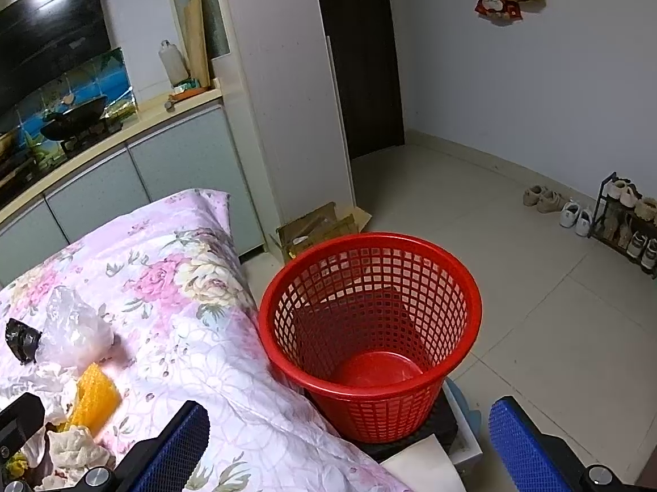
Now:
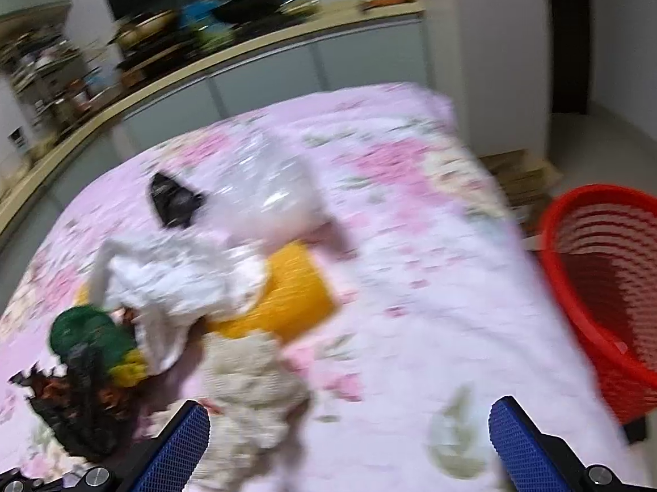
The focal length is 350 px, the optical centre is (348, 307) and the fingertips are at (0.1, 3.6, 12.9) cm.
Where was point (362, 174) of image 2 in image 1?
[138, 296]
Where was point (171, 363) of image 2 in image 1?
[41, 458]
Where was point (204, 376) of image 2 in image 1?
[51, 456]
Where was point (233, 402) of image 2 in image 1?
[67, 468]
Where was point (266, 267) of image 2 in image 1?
[78, 384]
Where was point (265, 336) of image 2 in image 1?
[78, 428]
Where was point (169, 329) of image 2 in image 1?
[34, 435]
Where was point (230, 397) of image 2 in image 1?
[65, 465]
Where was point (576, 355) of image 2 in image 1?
[268, 395]
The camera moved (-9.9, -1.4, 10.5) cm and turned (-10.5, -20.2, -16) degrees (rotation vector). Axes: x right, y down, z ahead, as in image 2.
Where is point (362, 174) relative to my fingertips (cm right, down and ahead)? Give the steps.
Match in image 1: (138, 296)
Lens distortion: too large to triangulate
Estimated depth ≈ 28.7 cm
Right of the camera ≈ 1.1 cm
Down from the camera ≈ -11.5 cm
From the fingertips = (right, down, depth) - fingertips = (1.1, -11.5, 28.7) - (0.1, 3.6, 12.9) = (1.0, -15.1, 15.8) cm
Between the fingers? no
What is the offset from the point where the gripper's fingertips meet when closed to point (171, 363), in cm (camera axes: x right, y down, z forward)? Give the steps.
Match in image 1: (41, 458)
Lens distortion: too large to triangulate
Estimated depth ≈ 18.8 cm
Right of the camera ≈ -10.6 cm
Down from the camera ≈ 3.3 cm
From the fingertips = (right, down, depth) - fingertips = (-10.6, 3.3, 18.8) - (0.1, 3.6, 12.9) = (-10.7, -0.3, 5.9) cm
Between the fingers? no
